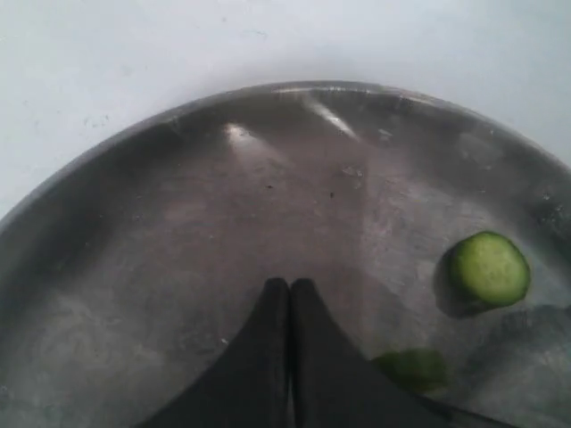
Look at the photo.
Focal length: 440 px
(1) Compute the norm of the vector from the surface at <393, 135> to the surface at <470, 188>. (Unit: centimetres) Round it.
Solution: 4 cm
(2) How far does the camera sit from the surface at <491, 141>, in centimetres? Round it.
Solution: 17 cm
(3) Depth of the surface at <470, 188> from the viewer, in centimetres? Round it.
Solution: 17 cm
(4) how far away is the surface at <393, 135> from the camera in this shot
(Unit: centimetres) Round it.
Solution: 17 cm
